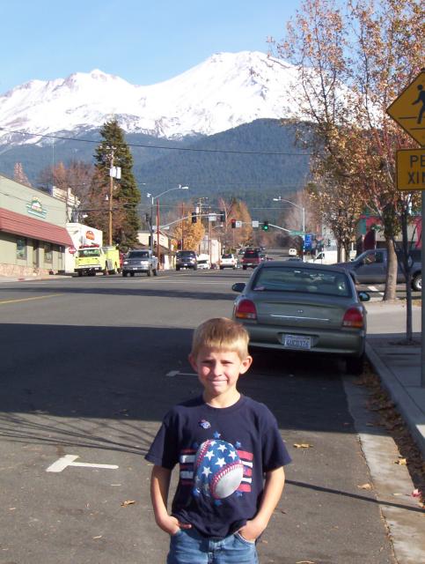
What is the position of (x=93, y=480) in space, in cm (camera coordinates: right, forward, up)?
(-89, 630, -148)

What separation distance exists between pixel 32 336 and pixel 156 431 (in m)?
8.40

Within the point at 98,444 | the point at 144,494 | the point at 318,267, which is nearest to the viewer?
the point at 144,494

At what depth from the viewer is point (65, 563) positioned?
15.4 ft

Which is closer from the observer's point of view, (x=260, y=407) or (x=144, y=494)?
(x=260, y=407)

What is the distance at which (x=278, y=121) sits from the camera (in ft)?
88.4

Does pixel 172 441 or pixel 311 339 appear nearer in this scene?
pixel 172 441

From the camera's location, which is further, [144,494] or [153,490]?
[144,494]

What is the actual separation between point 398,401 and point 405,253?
17.3ft

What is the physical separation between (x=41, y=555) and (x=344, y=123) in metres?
19.9

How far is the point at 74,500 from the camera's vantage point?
583 centimetres

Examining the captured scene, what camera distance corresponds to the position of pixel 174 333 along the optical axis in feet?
55.2

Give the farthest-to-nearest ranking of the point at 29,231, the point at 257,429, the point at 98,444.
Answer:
1. the point at 29,231
2. the point at 98,444
3. the point at 257,429

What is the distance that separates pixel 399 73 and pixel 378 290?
57.6 ft

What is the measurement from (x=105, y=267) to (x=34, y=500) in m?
55.8

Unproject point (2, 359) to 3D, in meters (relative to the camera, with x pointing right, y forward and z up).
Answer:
(-3.10, 12.48, -1.15)

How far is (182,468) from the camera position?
3.26 m

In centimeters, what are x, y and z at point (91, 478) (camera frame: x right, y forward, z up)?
(-91, 635, -148)

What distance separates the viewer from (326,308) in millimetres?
11344

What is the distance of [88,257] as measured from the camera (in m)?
60.1

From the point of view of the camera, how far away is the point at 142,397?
957 cm

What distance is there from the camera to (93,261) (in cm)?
6006

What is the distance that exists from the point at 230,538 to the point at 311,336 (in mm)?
8266
